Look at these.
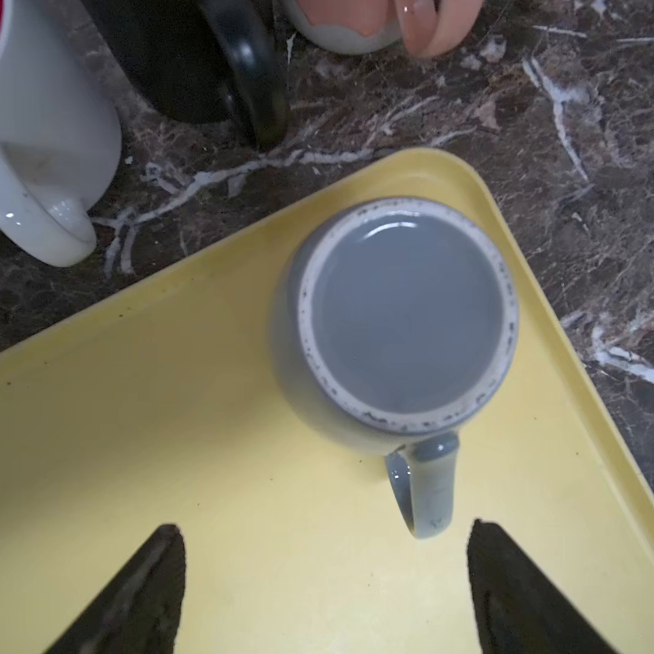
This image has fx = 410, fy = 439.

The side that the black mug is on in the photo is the left.
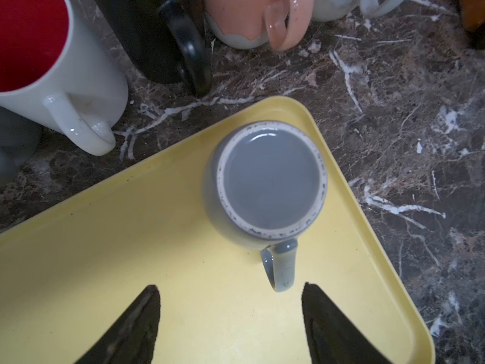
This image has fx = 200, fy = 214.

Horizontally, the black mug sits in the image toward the left.
